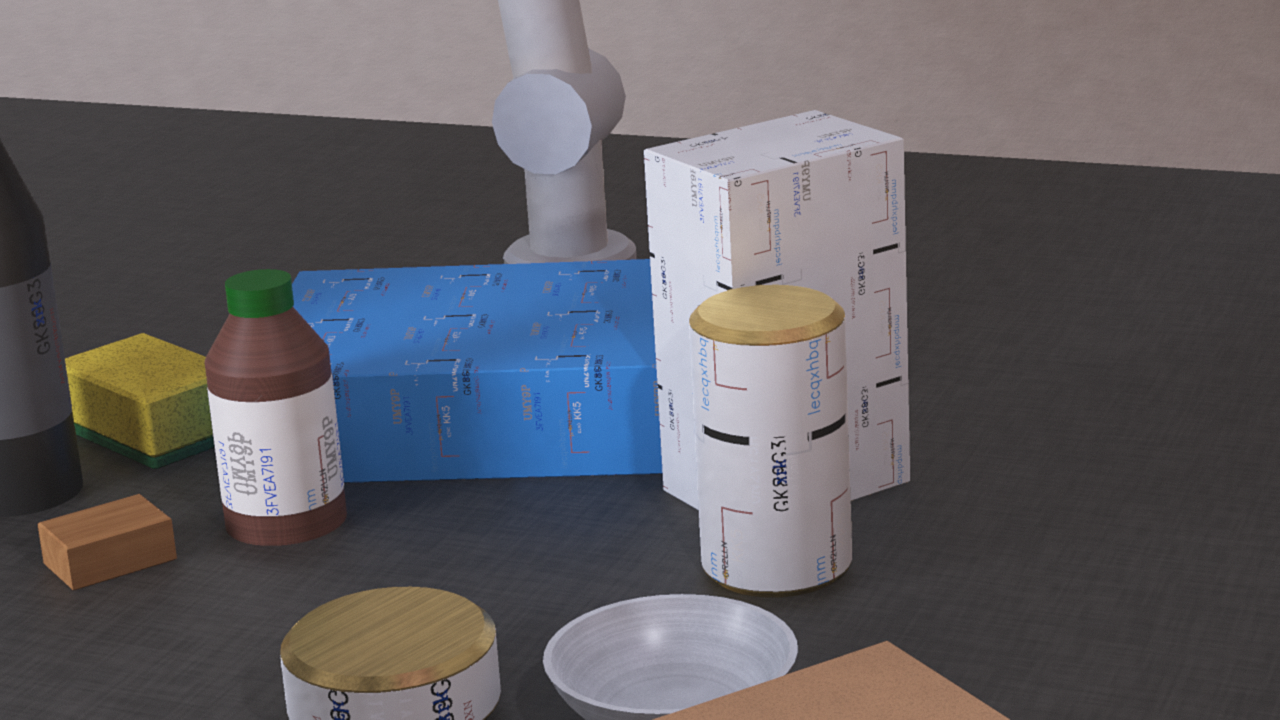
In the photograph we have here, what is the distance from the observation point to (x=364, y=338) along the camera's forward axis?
1.229 metres

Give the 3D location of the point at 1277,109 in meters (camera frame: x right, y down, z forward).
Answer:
(1.055, -0.415, 4.086)

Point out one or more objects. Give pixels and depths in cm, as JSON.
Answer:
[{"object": "can", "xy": [772, 439], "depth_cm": 102.9}, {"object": "box", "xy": [490, 369], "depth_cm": 117.8}]

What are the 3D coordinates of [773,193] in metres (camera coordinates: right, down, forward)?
(0.058, -0.072, 1.074)

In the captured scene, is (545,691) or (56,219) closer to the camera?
(545,691)

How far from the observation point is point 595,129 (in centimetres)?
136.4

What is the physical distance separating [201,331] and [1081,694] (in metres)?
0.640

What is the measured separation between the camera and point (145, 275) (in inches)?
59.98

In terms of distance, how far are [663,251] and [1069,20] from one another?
3.771 meters

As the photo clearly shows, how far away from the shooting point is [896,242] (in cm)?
112.0

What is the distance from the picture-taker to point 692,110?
4.290m

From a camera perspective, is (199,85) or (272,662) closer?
(272,662)

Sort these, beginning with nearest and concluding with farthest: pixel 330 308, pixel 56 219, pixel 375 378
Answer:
pixel 375 378 < pixel 330 308 < pixel 56 219

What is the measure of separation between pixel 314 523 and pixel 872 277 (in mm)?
281

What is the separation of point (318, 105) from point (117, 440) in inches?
128.89

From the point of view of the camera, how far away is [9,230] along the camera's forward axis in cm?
114.5

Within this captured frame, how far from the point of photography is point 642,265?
1.311 metres

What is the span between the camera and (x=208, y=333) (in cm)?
141.7
